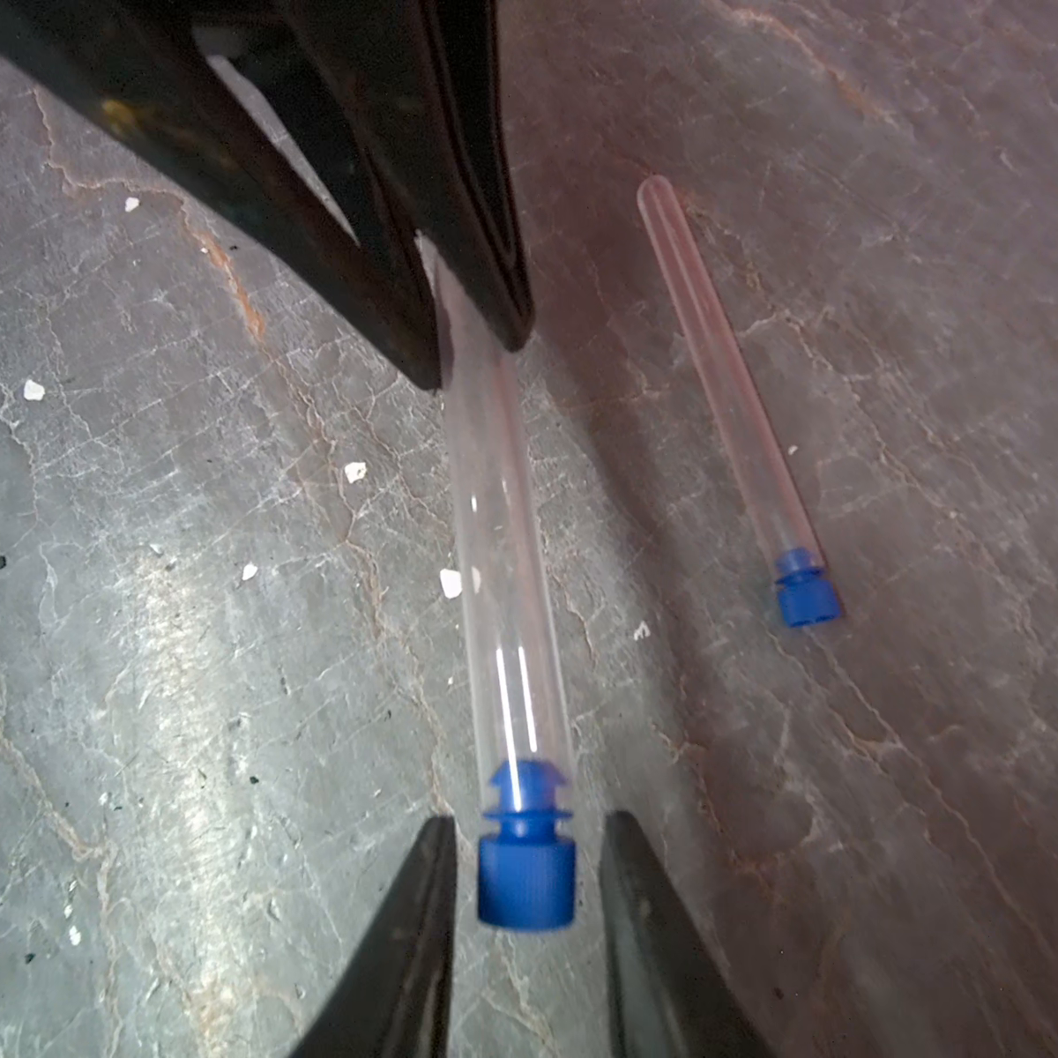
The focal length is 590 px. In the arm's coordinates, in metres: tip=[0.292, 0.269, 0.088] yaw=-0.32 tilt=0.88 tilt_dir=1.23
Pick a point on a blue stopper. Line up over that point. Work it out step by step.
Blue stopper: at (526, 857)
Going straight down, the gripper lands at: (524, 860)
Gap right in the picture ≈ 0.000 m
Gap up in the picture ≈ 0.001 m
Picture right, in the arm's axes = (cos(yaw), sin(yaw)) = (cos(-0.32), sin(-0.32)) = (0.949, -0.315)
Picture up, in the arm's axes = (-sin(yaw), cos(yaw)) = (0.315, 0.949)
Move = gap right × picture right + gap up × picture up = 0.000 × (0.949, -0.315) + 0.001 × (0.315, 0.949) = (0.000, 0.001) m
Target = tip + move = (0.292, 0.269) + (0.000, 0.001) = (0.292, 0.270) m
Length of the move = √(0.000² + 0.001²) = 0.001 m
Lined up to begin with (within 0.02 m)? 0.001 < 0.02, so yes
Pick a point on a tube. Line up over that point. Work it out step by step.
Tube: at (808, 604)
Going straight down, the gripper lands at: (524, 860)
Gap right in the picture ≈ 0.083 m
Gap up in the picture ≈ 0.058 m
Picture right, in the arm's axes = (cos(yaw), sin(yaw)) = (cos(-0.32), sin(-0.32)) = (0.949, -0.315)
Picture up, in the arm's axes = (-sin(yaw), cos(yaw)) = (0.315, 0.949)
Move = gap right × picture right + gap up × picture up = 0.083 × (0.949, -0.315) + 0.058 × (0.315, 0.949) = (0.097, 0.029) m
Target = tip + move = (0.292, 0.269) + (0.097, 0.029) = (0.389, 0.298) m
Length of the move = √(0.097² + 0.029²) = 0.101 m
Lined up to begin with (within 0.02 m)? 0.101 ≥ 0.02, so no
